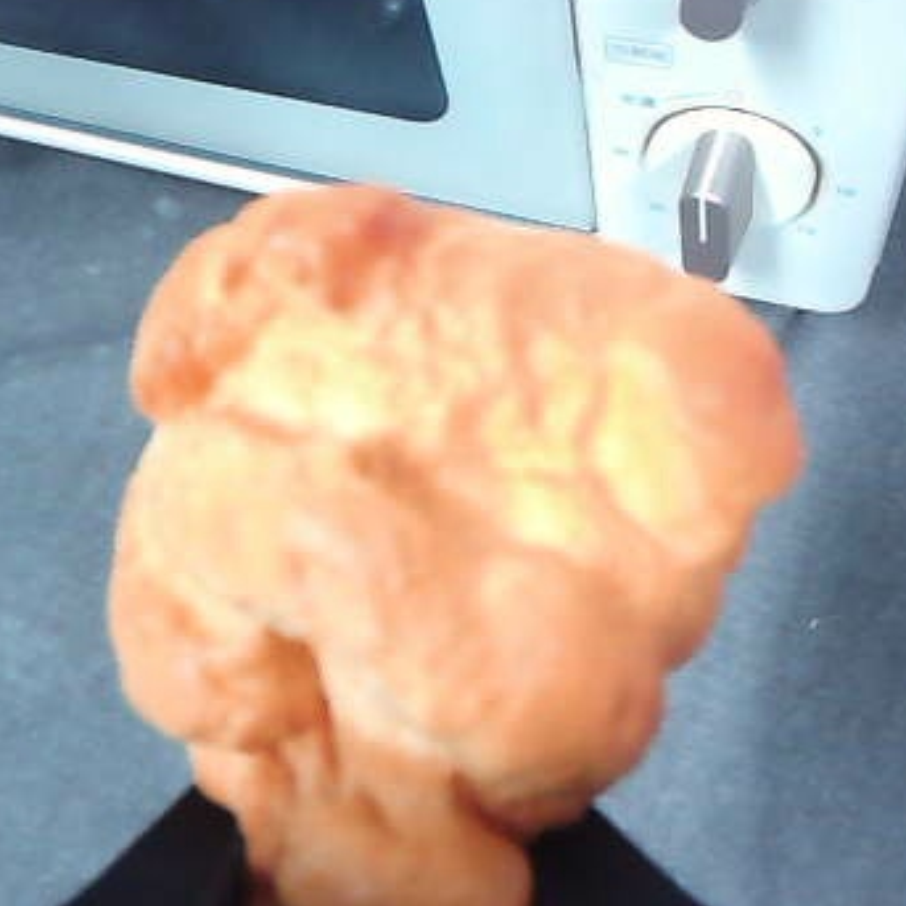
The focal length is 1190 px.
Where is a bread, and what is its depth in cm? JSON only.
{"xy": [463, 460], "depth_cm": 8.5}
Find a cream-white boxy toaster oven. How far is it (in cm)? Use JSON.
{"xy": [661, 43], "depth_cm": 22.6}
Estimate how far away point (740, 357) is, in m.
0.089
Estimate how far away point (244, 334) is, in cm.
9.0
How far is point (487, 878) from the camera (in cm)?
8.1
